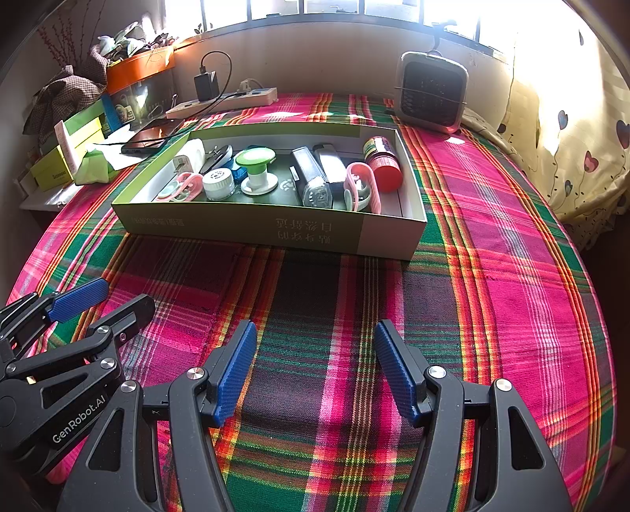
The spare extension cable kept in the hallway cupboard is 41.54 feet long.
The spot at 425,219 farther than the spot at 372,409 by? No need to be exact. 3 cm.
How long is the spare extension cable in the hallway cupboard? 41.54 feet
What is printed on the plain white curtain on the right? It isn't plain white; it's cream with hearts.
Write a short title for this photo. Robot grippers at a colorful plaid table
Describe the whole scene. Black gripper jaws with blue pads reach over a surface covered in bright plaid cloth. An open box of small items sits near the middle, with a power strip, a dark boxy device and some clutter behind it. Sunlight comes through windows at the back, and a patterned curtain hangs on the right.
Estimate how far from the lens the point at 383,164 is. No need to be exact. 17 cm.
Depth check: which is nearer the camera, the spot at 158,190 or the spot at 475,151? The spot at 158,190.
